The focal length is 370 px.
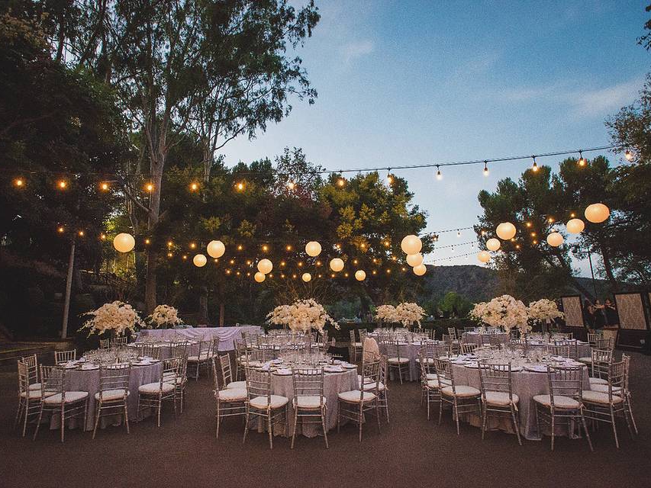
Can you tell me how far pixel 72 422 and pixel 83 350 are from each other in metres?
7.65

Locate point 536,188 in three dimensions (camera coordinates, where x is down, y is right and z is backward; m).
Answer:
(-2.63, 9.97, -17.99)

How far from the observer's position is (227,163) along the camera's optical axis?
24.2m

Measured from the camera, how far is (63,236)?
44.8 feet

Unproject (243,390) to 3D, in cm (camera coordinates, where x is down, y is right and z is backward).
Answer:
(199, -112, -497)

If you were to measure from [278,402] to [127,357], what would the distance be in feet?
9.09

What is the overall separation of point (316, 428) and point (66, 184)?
814cm

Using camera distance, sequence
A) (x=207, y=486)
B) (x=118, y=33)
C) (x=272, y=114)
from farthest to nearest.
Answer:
(x=272, y=114) > (x=118, y=33) > (x=207, y=486)

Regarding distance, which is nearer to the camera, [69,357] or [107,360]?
[107,360]

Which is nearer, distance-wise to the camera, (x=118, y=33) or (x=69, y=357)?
(x=69, y=357)

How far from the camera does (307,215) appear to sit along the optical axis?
520 inches

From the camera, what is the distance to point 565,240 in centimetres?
1894

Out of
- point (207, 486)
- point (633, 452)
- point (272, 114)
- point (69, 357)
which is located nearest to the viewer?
point (207, 486)

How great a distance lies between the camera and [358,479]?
3343mm

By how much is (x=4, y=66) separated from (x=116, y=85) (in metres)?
7.95

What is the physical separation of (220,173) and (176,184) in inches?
192

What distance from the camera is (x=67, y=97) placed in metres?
6.82

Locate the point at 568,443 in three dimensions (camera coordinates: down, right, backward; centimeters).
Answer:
(226, 273, -430)

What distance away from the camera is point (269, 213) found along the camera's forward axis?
44.4 ft

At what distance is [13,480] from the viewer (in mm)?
3225

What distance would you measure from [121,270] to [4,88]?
67.5ft

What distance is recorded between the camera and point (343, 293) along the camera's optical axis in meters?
18.0

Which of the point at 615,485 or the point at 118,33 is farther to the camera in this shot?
the point at 118,33
